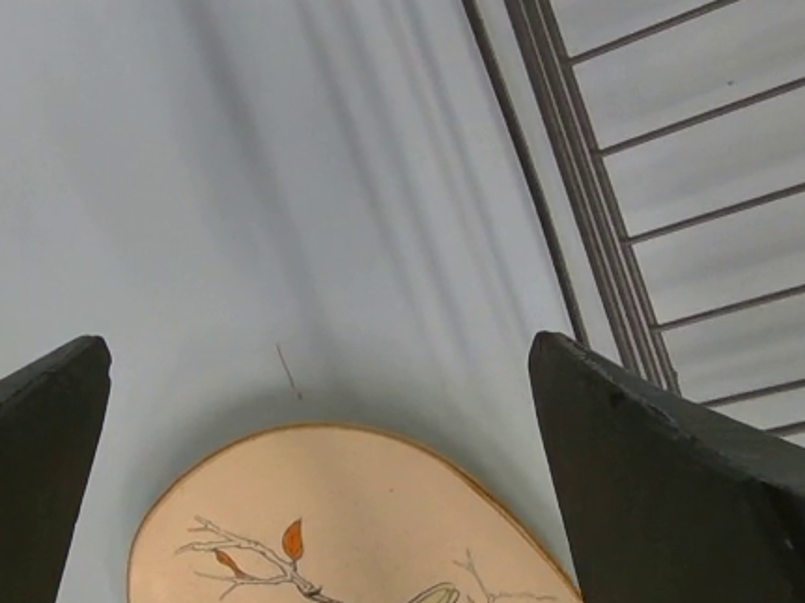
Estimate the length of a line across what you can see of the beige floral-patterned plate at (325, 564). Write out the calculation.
Physical span ≈ 18.4 cm
Opposite edges: (129, 564), (555, 564)
Span in pixels = 555 - 129 = 426 px
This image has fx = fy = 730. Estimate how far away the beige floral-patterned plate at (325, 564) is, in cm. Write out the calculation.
Distance from the camera = focal length * physical span / span in pixels = 730 * 18.4 / 426 = 31.5 cm
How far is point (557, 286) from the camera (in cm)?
26.3
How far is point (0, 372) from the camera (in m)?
0.345
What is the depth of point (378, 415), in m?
0.296
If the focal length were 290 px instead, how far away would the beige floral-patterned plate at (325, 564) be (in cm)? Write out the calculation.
Distance from the camera = focal length * physical span / span in pixels = 290 * 18.4 / 426 = 12.5 cm
